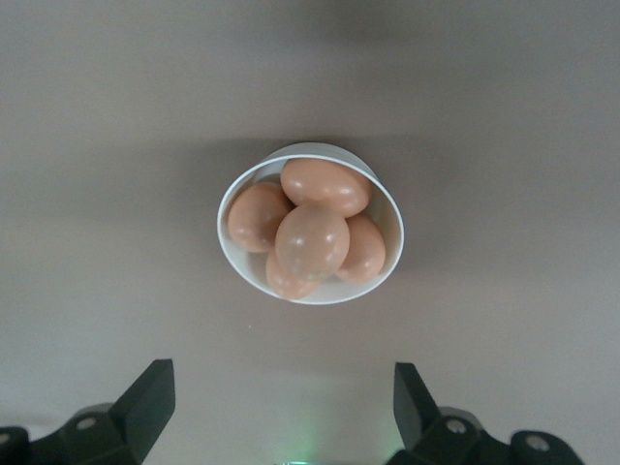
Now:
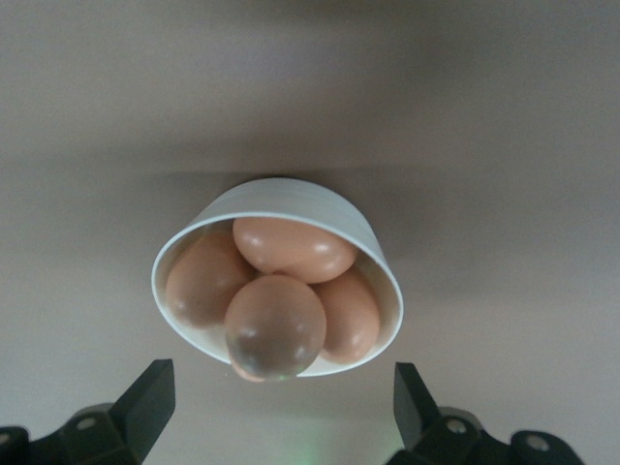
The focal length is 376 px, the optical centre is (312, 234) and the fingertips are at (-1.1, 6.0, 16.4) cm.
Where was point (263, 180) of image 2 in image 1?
[302, 143]
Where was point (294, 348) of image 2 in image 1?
[326, 253]
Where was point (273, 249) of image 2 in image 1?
[312, 185]
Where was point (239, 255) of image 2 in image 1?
[284, 196]
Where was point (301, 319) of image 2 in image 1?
[333, 231]
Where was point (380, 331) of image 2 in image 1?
[385, 262]
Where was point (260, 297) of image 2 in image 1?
[303, 217]
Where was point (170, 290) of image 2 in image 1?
[232, 221]
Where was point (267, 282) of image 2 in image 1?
[308, 208]
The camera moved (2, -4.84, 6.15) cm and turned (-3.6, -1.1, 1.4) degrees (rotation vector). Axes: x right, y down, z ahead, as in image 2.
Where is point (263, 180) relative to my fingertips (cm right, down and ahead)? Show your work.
Same point in image 1: (302, 143)
Lens distortion: small
Corrected for the turn = (302, 143) rotated by (3.6, 1.1, -1.4) degrees = (307, 118)
Parallax in y = 118 - 180 = -62 px
Pixels from centre = 118 - 234 = -116 px
Depth = (focal length × move down - pixels from centre × move ahead) / parallax = (376 × (-4.84) - (-116) × 6.15) / (-62) = (-1819.84 - (-713.4)) / (-62) = -1106.44 / (-62) = 17.8 cm
Right of the camera = (x - centre x) × depth / focal length = (263 - 312) × 17.8 / 376 = -2.3 cm
Down from the camera = (y - centre y) × depth / focal length = (180 - 234) × 17.8 / 376 = -2.6 cm
From the fingertips = (right, down, depth) - fingertips = (-2.3, -2.6, 17.8) - (-1.1, 6.0, 16.4) = (-1.2, -8.6, 1.4) cm
Would the fingertips close on that exact spot? no
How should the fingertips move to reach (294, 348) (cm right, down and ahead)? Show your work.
Same point in image 1: (326, 253)
Lens distortion: small
Corrected for the turn = (326, 253) rotated by (3.6, 1.1, -1.4) degrees = (333, 229)
Parallax in y = 229 - 348 = -119 px
Pixels from centre = 229 - 234 = -5 px
Depth = (focal length × move down - pixels from centre × move ahead) / parallax = (376 × (-4.84) - (-5) × 6.15) / (-119) = (-1819.84 - (-30.75)) / (-119) = -1789.09 / (-119) = 15.0 cm
Right of the camera = (x - centre x) × depth / focal length = (294 - 312) × 15.0 / 376 = -0.7 cm
Down from the camera = (y - centre y) × depth / focal length = (348 - 234) × 15.0 / 376 = 4.5 cm
From the fingertips = (right, down, depth) - fingertips = (-0.7, 4.5, 15.0) - (-1.1, 6.0, 16.4) = (0.4, -1.5, -1.4) cm
Would the fingertips close on that exact spot? maybe
